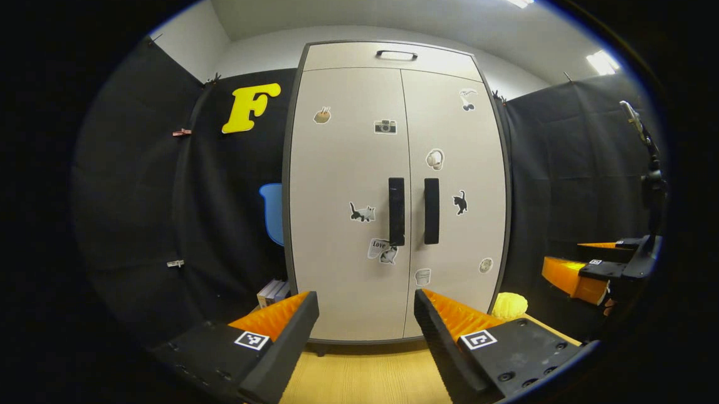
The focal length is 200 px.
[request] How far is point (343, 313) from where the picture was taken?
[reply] It's 415 millimeters away.
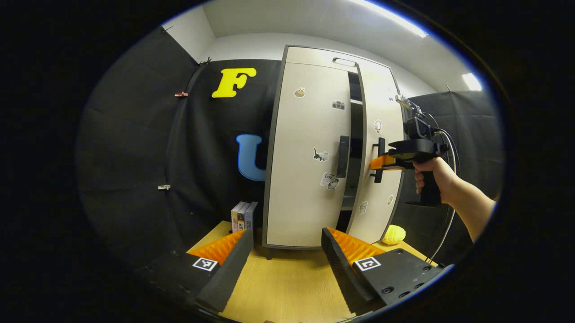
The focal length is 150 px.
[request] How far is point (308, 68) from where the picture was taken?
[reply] It's 434 millimeters away.
